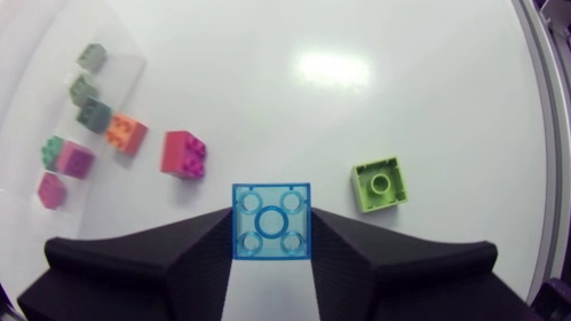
(1) What's the depth of the surface at (120, 49) in this frame (centimetres)? Answer in a sentence.
Solution: The distance between the camera and the surface at (120, 49) comes out to 20.4 centimetres.
(2) Next, the distance between the surface at (346, 209) and the surface at (258, 156). Give it in centimetres. Answer in a sentence.
Solution: Measured point to point, the surface at (346, 209) and the surface at (258, 156) are 7.8 centimetres apart.
(3) Is the surface at (346, 209) in front of the surface at (258, 80), as seen from the camera?
Solution: Yes.
(4) What's the length of the vector from the surface at (403, 46) to the surface at (457, 123) (centimetres)? Answer in a sentence.
Solution: A string stretched from the surface at (403, 46) to the surface at (457, 123) would measure 8.6 centimetres.
(5) For this image, determine the depth of the surface at (103, 231). Give it in centimetres. Answer in a sentence.
Solution: The camera sees the surface at (103, 231) at a depth of 20.3 centimetres.
(6) How far back from the lens is the surface at (457, 123) (centimetres)? Answer in a sentence.
Solution: The camera sees the surface at (457, 123) at a depth of 18.4 centimetres.
(7) What's the camera's distance to the surface at (258, 156) (centimetres)? Answer in a sentence.
Solution: From the lens, the surface at (258, 156) is about 20.1 centimetres away.
(8) From where this photo was taken, how far away is the surface at (403, 46) (centimetres)? Answer in a sentence.
Solution: The distance from the camera to the surface at (403, 46) is 20.8 centimetres.
